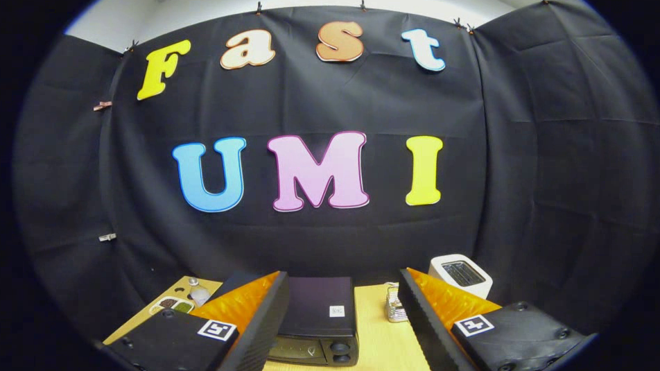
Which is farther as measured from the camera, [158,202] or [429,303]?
[158,202]

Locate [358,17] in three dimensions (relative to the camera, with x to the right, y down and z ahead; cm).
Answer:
(11.9, -87.4, 75.0)

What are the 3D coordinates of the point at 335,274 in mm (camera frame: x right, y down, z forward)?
(18, 406, 844)

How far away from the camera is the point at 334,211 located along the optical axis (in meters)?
0.82

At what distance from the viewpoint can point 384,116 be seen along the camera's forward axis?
31.59 inches

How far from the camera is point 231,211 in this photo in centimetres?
80.6

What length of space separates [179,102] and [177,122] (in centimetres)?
10.1

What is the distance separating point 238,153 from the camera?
0.79 metres

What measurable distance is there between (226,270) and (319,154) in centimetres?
66.4

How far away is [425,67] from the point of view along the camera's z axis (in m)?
0.80

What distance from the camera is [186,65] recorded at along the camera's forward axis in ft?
2.39

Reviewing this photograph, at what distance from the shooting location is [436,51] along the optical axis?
78.6 centimetres

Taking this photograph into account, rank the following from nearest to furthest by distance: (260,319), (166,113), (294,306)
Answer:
(260,319) < (294,306) < (166,113)

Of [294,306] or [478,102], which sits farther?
[478,102]

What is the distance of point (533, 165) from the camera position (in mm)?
666

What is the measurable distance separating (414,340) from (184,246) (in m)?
0.93

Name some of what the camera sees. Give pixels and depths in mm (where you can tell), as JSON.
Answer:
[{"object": "toaster oven", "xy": [318, 326], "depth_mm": 312}, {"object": "small metal rack", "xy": [396, 306]}, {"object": "little dish", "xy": [172, 304], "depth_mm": 515}, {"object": "white toaster", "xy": [462, 274], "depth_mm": 447}]

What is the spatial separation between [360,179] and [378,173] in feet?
0.24
